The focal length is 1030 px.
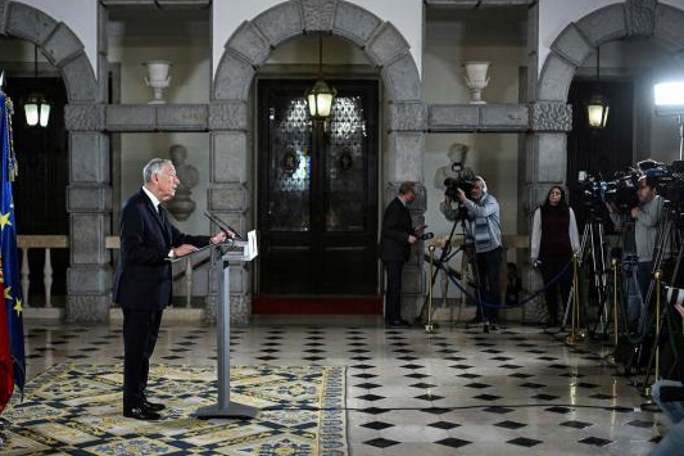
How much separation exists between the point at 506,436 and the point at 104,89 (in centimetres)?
725

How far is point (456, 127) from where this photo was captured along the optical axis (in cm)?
1170

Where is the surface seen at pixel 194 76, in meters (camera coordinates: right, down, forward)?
(-2.04, -2.10, 14.33)

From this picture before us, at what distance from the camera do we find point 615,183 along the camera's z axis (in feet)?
31.8

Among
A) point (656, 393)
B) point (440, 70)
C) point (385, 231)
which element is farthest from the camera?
point (440, 70)

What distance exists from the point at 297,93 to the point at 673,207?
770 cm

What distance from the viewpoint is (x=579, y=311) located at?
441 inches

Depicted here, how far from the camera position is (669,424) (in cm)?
659

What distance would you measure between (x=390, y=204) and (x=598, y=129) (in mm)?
4057

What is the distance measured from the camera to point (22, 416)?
6.74m

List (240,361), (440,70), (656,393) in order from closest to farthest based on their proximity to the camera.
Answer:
(656,393) → (240,361) → (440,70)

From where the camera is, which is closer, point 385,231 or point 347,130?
point 385,231

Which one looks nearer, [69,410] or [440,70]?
[69,410]

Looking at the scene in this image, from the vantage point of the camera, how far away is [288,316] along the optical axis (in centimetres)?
1246

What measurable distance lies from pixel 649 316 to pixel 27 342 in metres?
5.94

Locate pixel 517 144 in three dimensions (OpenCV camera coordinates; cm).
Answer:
(243, -115, 1424)

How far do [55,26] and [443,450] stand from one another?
25.3 ft

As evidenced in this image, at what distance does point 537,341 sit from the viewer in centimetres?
1036

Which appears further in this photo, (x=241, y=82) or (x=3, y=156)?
(x=241, y=82)

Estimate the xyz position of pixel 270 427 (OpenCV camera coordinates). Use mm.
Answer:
(-450, 1247, 6496)

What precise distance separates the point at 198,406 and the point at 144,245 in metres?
1.31

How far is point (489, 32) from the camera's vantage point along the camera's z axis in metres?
14.0

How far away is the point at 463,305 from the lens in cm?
1198
